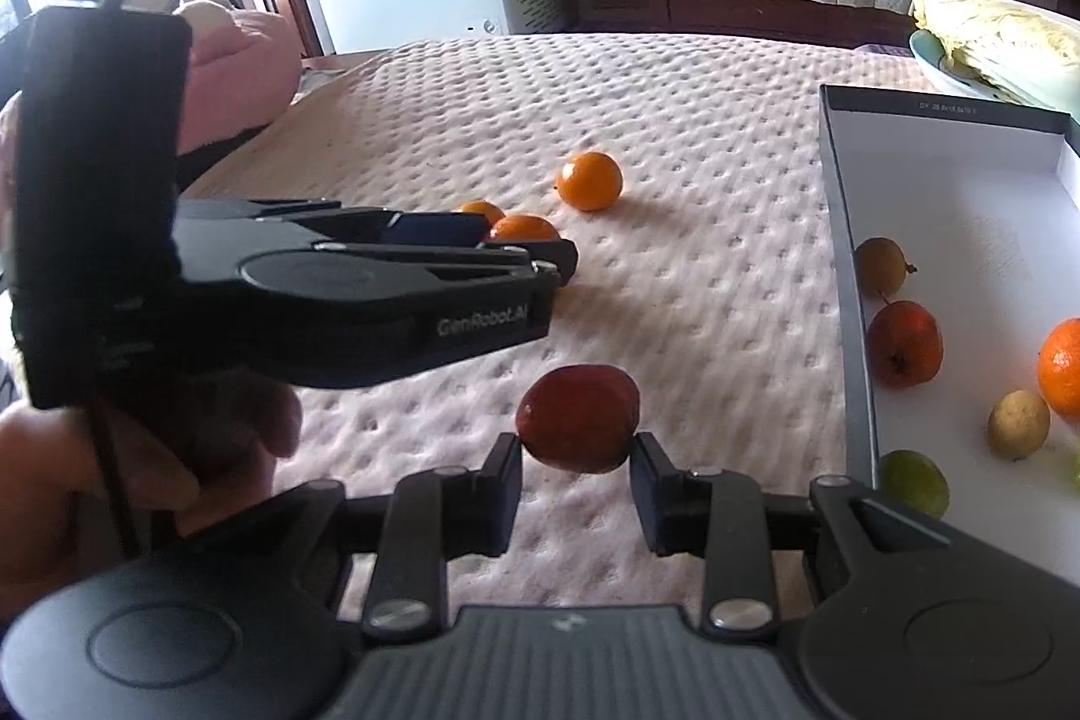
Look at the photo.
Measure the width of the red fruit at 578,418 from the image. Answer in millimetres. Around 31 millimetres, I'd say.
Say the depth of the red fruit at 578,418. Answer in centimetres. That's 14.0 centimetres.
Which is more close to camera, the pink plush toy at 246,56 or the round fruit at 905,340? It's the round fruit.
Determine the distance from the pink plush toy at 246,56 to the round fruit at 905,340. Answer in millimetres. 554 millimetres or so.
